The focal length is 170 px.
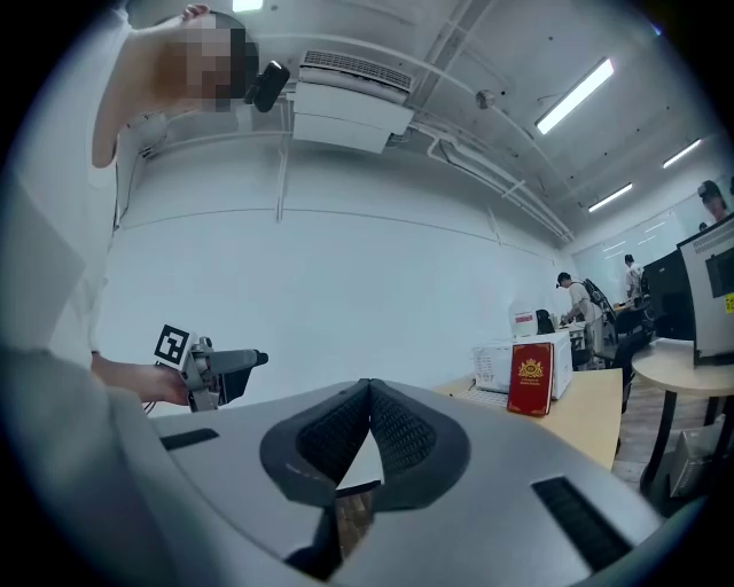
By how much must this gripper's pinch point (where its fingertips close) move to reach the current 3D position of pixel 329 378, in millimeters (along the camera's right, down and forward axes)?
(-234, 484, 891)

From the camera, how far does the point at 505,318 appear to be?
166.5 cm

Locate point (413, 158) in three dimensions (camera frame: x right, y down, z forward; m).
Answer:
(0.581, -1.733, 1.866)

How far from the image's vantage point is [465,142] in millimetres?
1362

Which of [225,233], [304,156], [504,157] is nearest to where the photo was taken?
[225,233]

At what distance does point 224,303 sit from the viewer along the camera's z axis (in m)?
0.906

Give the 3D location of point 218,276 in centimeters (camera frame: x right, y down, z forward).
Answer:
(-99.0, -10.6, 92.9)

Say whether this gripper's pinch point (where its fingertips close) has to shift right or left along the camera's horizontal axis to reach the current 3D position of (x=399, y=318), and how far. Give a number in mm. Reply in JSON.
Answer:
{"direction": "right", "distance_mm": 237}

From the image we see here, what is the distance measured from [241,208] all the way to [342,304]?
3.592ft

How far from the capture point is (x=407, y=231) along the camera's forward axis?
59.04 inches

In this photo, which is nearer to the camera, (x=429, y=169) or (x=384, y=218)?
(x=384, y=218)

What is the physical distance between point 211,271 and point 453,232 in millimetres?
2196

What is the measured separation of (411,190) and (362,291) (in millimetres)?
1315

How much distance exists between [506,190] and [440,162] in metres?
0.985

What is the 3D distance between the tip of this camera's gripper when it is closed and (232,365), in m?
0.247

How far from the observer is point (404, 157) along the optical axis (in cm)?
184.1

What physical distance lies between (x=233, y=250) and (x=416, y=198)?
176.0 centimetres

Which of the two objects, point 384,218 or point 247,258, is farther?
point 384,218

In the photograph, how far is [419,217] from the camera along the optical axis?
160.4cm

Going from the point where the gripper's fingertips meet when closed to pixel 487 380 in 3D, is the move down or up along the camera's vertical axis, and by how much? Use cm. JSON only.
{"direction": "down", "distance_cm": 41.4}

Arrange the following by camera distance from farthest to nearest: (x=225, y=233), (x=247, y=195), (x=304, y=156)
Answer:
(x=304, y=156), (x=247, y=195), (x=225, y=233)

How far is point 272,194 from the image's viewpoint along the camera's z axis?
1.188 m

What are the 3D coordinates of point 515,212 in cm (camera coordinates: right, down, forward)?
(287.6, -157.1, 259.3)

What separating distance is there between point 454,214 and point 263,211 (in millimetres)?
1974

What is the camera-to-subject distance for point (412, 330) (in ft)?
4.115

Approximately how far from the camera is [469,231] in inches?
71.93

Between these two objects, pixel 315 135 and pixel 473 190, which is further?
pixel 473 190
